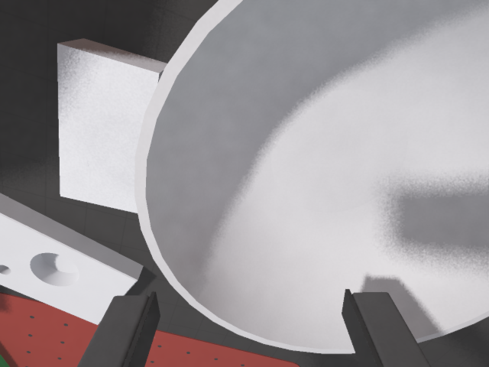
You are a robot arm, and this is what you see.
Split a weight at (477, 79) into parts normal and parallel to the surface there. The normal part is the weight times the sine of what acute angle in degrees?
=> 47 deg.
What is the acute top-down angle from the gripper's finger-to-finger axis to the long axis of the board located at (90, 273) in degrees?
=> 40 deg.
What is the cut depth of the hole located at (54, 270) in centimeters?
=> 0.9 cm.
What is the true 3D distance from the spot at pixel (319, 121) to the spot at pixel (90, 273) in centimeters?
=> 12.6 cm.
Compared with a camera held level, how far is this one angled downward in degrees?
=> 60 deg.
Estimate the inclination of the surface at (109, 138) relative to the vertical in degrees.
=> 90 deg.
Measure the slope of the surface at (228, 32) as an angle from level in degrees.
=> 69 deg.
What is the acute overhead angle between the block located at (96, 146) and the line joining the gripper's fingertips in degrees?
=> 72 deg.
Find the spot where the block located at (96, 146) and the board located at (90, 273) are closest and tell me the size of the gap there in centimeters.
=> 3.1 cm.
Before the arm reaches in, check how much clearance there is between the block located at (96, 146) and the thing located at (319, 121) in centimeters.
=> 1.2 cm.
